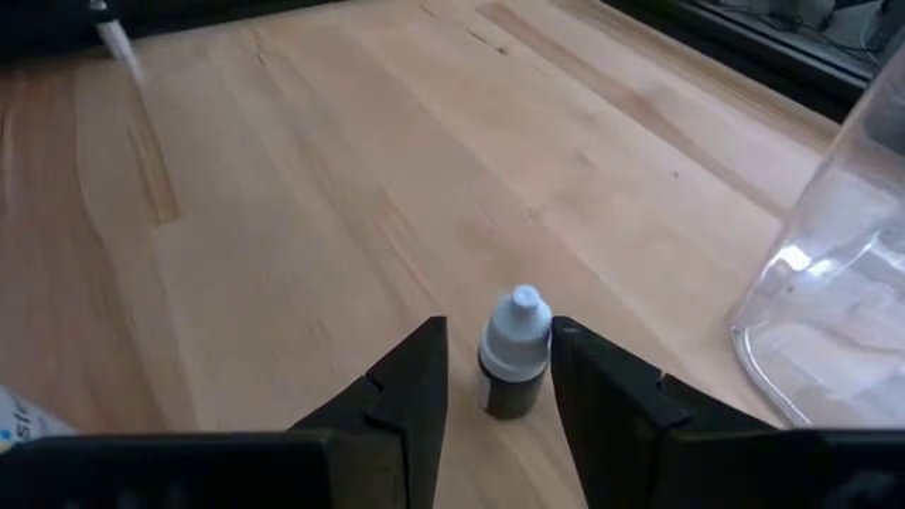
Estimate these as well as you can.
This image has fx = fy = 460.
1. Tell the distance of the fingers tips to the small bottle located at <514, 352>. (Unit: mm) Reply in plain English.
Right now, the small bottle located at <514, 352> is 5 mm from the gripper tips.
